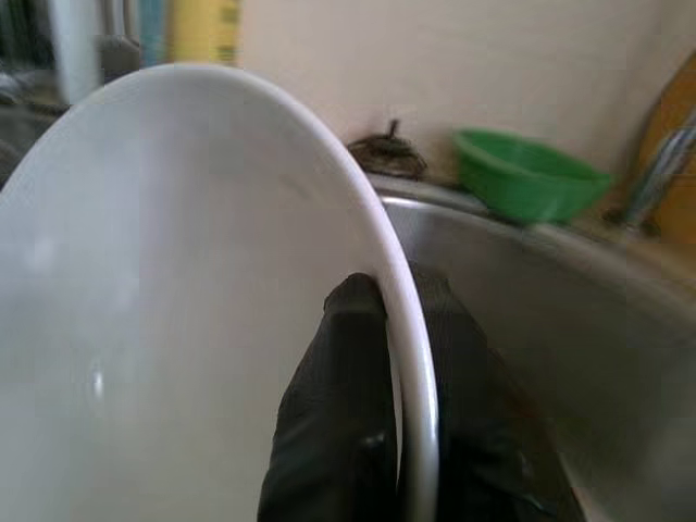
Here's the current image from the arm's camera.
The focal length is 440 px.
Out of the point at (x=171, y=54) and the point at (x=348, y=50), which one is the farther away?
point at (x=348, y=50)
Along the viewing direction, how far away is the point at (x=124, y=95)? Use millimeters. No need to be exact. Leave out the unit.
113
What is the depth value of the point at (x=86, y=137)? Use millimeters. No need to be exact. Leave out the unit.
125
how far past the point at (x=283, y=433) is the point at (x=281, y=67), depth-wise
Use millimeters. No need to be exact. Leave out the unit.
311
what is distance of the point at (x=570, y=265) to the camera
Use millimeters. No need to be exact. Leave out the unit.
336
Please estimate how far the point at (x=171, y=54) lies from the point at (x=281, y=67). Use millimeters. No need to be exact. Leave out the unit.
96
